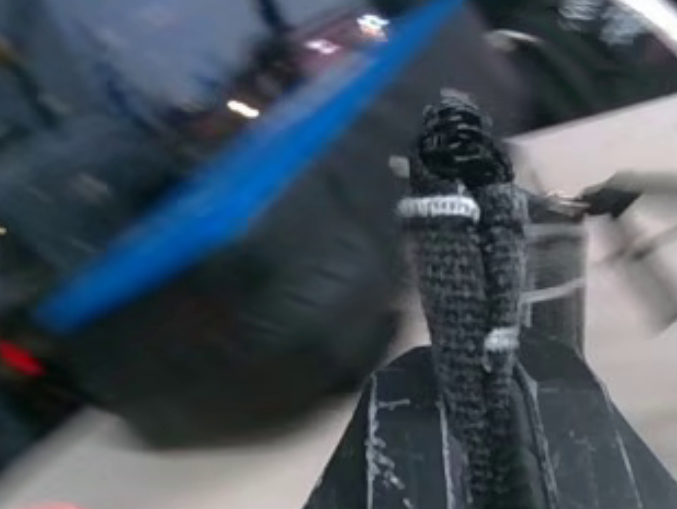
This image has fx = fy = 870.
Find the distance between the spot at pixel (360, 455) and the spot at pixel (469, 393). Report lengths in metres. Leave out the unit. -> 0.011
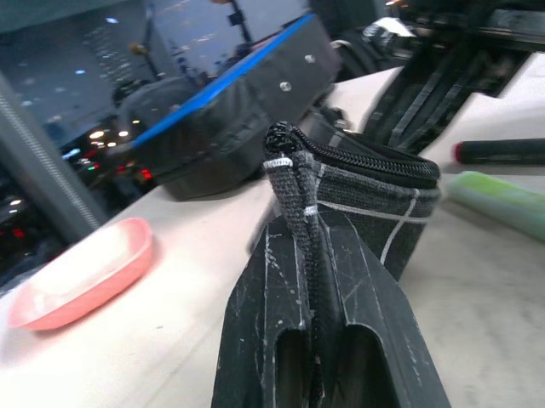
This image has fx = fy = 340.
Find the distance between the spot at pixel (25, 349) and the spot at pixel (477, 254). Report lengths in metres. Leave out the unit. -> 0.376
